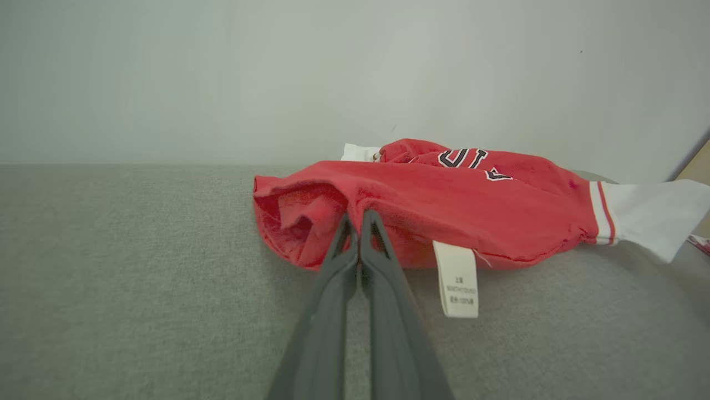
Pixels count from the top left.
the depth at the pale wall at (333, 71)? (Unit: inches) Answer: 15.5in.
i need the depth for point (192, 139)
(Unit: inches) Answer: 14.9in.
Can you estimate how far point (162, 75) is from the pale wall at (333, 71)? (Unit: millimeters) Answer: 220mm.
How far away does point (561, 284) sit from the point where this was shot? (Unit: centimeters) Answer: 17.5cm.
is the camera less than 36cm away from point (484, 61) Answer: No.
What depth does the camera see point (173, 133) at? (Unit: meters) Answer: 0.366m.
